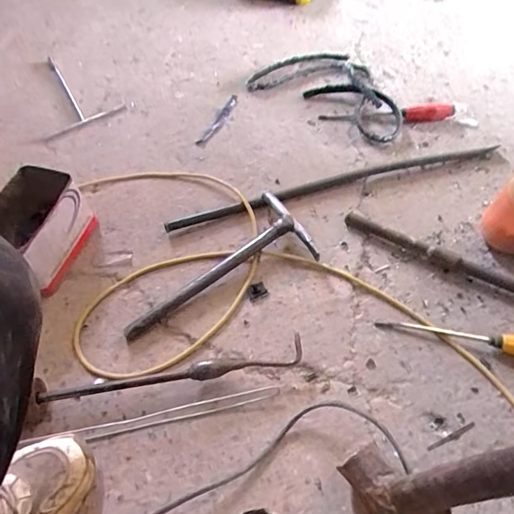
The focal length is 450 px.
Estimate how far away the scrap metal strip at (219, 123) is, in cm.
93.5
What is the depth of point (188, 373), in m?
0.59
